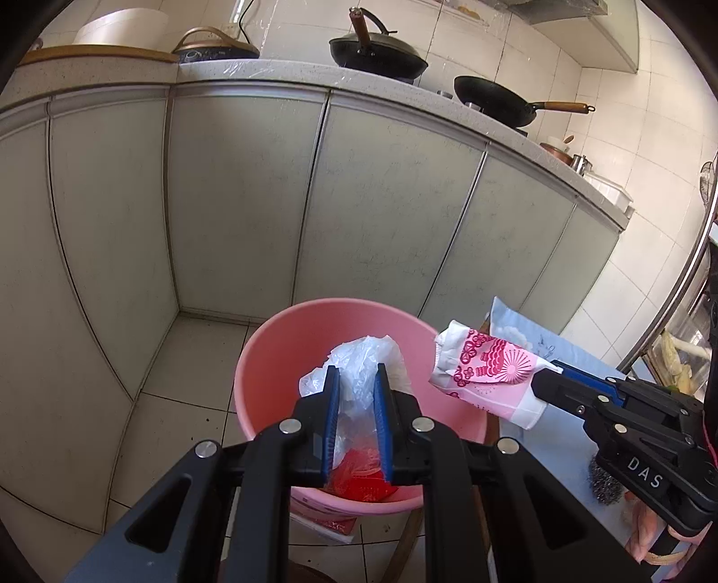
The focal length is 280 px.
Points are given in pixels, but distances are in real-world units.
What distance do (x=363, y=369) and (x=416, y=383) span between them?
214 mm

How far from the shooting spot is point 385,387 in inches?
3.88

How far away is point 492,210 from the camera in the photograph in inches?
25.80

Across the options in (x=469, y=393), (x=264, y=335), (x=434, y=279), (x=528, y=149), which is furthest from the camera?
(x=434, y=279)

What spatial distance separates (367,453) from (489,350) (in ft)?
0.32

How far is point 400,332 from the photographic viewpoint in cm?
31.4

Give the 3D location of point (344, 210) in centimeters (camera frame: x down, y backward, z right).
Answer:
(-22.6, -63.7, -3.1)

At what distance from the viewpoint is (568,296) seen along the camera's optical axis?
0.89m

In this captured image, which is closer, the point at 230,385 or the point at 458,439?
the point at 458,439

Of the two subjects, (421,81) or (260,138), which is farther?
(421,81)

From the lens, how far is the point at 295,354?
0.29 meters

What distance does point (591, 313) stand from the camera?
872 mm

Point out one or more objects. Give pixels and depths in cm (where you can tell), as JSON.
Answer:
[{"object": "pink bucket", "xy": [274, 359], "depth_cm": 26.0}, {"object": "crumpled clear plastic bag", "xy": [364, 359]}, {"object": "steel scourer", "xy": [606, 480]}, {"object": "crushed pink-and-white paper cup", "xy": [485, 372], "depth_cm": 15.6}]

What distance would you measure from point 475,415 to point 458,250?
592 mm

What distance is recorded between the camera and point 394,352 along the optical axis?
0.410ft

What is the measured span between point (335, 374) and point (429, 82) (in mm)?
1240

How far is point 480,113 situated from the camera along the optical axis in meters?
0.48

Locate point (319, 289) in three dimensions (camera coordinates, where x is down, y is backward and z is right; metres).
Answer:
(-0.045, -0.777, -0.107)
